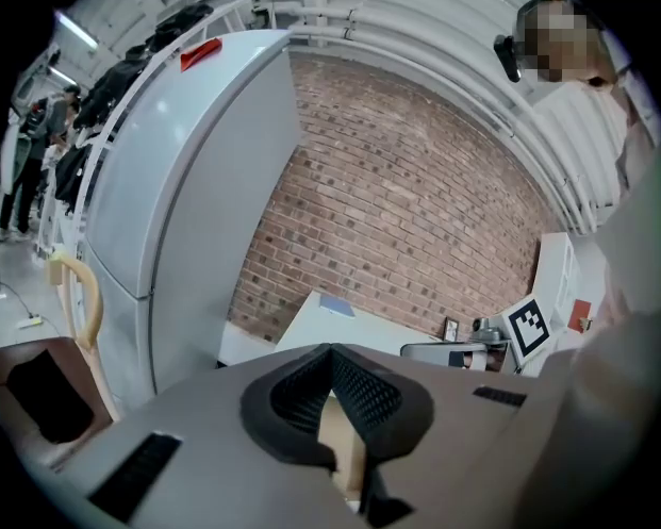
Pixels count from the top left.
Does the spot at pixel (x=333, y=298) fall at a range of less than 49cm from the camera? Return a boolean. false
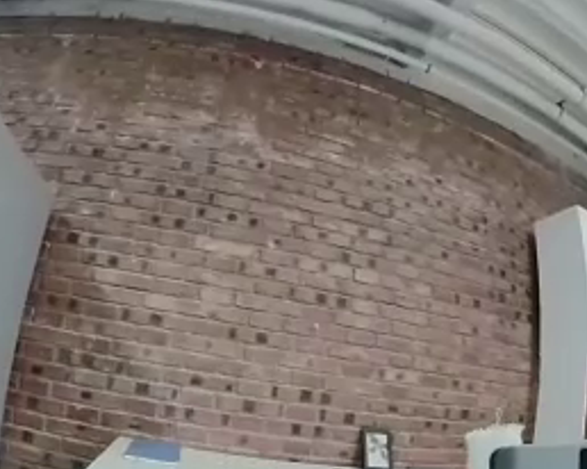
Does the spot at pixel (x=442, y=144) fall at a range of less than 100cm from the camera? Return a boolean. false
